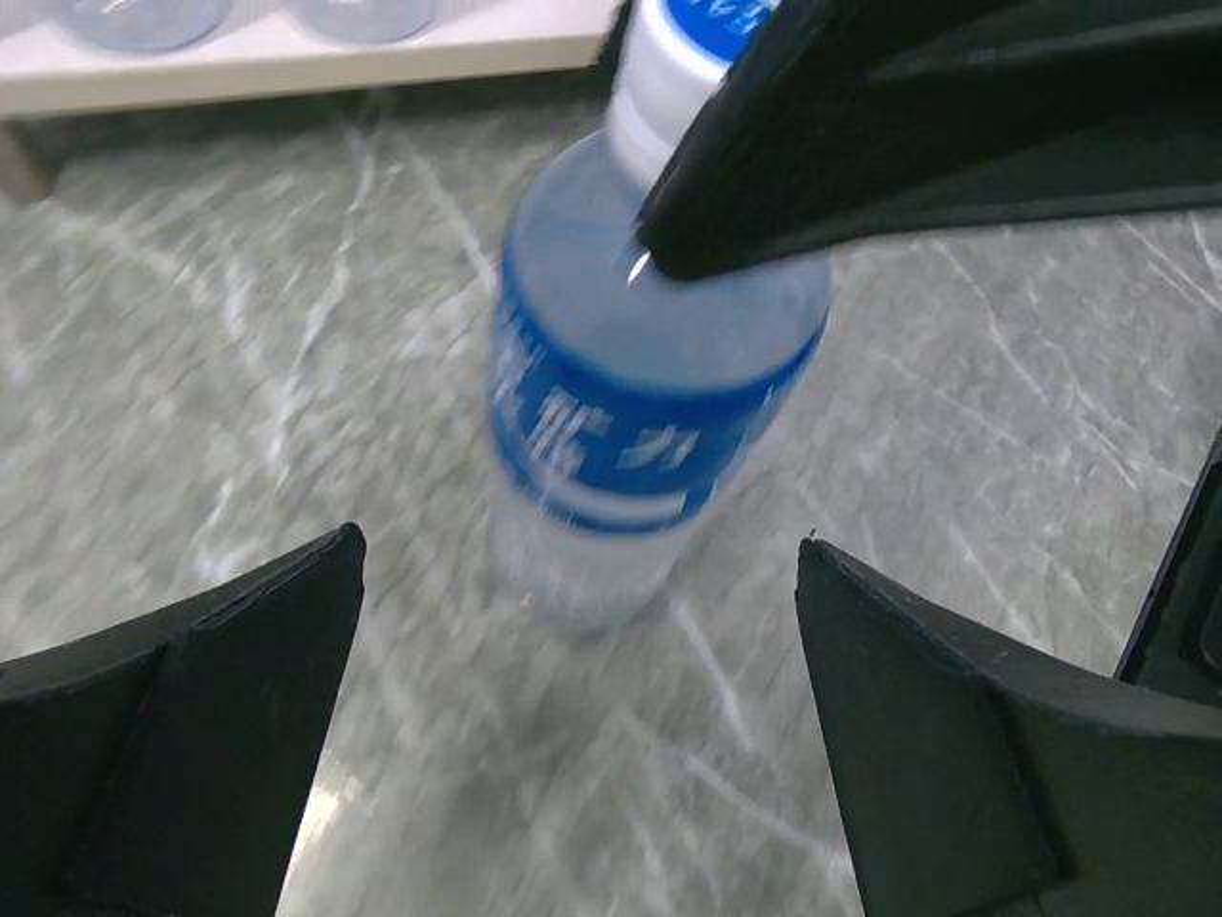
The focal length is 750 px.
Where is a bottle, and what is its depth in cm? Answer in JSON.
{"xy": [638, 383], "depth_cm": 12.1}
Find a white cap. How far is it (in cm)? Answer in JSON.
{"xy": [680, 46], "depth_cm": 8.9}
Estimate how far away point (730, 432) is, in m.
0.135
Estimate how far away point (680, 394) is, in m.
0.121
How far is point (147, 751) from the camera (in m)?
0.080
